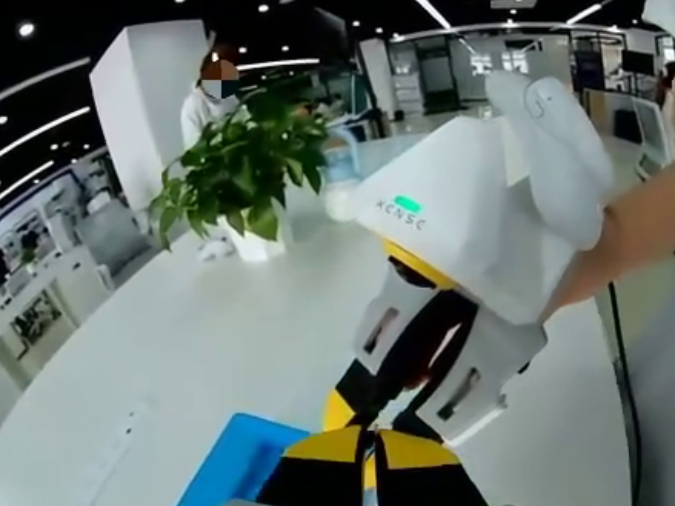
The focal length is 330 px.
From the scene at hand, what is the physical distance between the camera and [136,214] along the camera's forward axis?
1921mm

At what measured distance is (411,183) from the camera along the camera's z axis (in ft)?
0.37

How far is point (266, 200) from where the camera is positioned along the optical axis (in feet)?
1.90

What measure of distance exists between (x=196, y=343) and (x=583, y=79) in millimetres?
5658

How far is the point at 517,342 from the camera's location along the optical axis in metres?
0.13

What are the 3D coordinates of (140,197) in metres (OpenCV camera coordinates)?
(-1.711, -0.491, 2.444)

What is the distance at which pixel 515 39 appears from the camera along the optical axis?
375.1 centimetres

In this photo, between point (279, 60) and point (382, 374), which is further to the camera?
point (279, 60)

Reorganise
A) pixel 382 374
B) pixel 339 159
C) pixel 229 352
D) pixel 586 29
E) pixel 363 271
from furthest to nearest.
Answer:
pixel 586 29 → pixel 339 159 → pixel 363 271 → pixel 229 352 → pixel 382 374

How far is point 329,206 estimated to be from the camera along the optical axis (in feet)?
2.50

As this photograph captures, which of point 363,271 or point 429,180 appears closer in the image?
point 429,180

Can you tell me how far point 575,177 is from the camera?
0.291 ft

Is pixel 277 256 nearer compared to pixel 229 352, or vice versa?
pixel 229 352

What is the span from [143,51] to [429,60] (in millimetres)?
4156

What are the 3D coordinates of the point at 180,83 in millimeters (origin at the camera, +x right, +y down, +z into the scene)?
(-1310, -1376, 2202)

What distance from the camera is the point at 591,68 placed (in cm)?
327.6

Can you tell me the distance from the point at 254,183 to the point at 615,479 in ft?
2.01

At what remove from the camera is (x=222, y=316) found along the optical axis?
557 millimetres

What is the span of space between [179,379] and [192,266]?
41.3 centimetres

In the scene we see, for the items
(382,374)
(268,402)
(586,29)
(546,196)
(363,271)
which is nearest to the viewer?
(546,196)

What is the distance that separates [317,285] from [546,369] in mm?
381

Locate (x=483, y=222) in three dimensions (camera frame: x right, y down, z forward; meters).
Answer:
(0.049, -0.011, 0.102)

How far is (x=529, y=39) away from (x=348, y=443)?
573.5 centimetres
